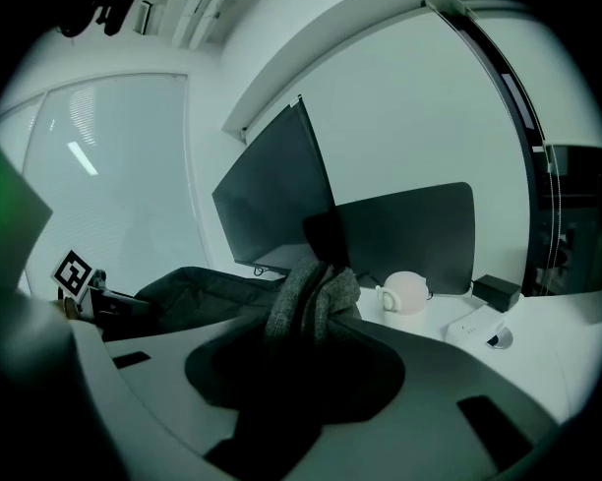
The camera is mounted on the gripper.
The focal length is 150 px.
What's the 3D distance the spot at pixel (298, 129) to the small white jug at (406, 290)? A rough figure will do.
around 30 cm
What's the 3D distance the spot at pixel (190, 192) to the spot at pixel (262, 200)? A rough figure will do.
around 69 cm
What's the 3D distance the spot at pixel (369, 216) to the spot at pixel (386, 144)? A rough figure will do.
around 29 cm
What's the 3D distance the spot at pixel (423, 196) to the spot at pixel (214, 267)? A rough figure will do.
around 96 cm
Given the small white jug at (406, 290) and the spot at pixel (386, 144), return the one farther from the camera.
the spot at pixel (386, 144)
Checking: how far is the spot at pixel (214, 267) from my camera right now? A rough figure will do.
around 80 cm
